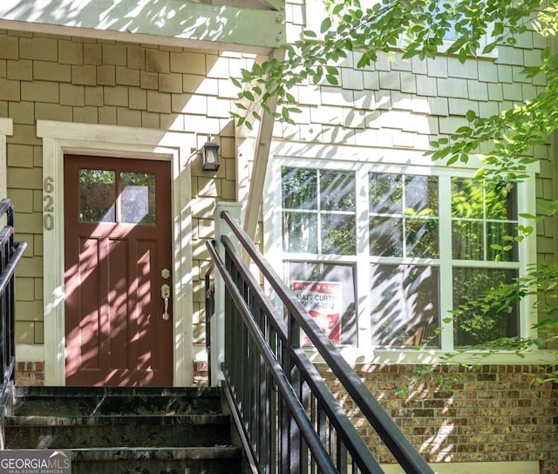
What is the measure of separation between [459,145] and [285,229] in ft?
5.57

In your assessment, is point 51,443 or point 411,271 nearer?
point 51,443

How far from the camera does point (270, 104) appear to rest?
6.23m

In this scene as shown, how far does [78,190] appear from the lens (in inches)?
260

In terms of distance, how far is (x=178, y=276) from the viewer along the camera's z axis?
21.9 ft

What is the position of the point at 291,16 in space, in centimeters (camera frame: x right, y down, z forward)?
(10, -179, 723)

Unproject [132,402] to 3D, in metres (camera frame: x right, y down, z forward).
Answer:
(-0.75, 0.85, 4.57)

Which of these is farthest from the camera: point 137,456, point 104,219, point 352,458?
point 104,219

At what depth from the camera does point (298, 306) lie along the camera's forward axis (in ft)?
11.1

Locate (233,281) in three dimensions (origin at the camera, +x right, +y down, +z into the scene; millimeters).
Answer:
(-229, 225, 4477)

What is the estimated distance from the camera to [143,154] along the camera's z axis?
6.72 metres

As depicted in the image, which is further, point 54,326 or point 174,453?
point 54,326

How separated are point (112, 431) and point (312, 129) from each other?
3.60 metres

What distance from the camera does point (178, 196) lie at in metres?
6.73

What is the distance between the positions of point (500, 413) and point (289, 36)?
3.56 meters

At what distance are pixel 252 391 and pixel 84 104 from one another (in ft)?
11.0

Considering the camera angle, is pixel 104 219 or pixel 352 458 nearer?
pixel 352 458

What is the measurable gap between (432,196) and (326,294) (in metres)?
1.29

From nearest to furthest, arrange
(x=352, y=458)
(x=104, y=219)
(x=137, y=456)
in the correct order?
(x=352, y=458), (x=137, y=456), (x=104, y=219)

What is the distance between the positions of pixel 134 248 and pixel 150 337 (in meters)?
0.67

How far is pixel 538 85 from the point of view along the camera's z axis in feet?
26.0

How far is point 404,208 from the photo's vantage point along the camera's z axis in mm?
7449

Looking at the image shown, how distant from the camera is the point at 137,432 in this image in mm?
4289
